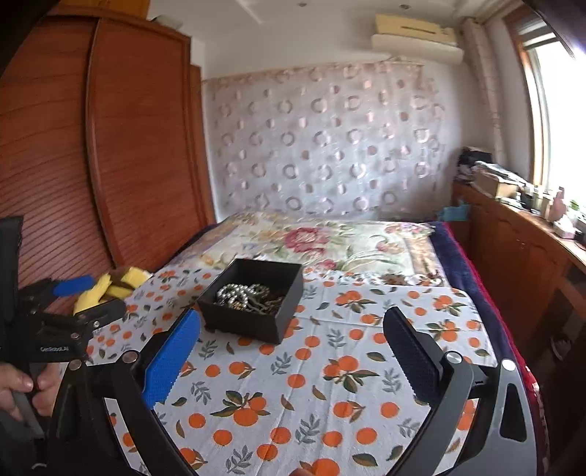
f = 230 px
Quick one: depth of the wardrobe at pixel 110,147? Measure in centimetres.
66.8

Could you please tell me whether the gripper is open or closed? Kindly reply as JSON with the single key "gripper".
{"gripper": "open"}

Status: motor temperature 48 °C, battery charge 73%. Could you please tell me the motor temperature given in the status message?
The motor temperature is 48 °C.

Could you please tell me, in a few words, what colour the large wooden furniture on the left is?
Reddish brown

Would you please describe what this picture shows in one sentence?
A gripper's two dark fingers reach towards a bed with a floral cover, on which sits an open black box holding small metallic-looking items, in a room with wooden furniture and a patterned curtain.

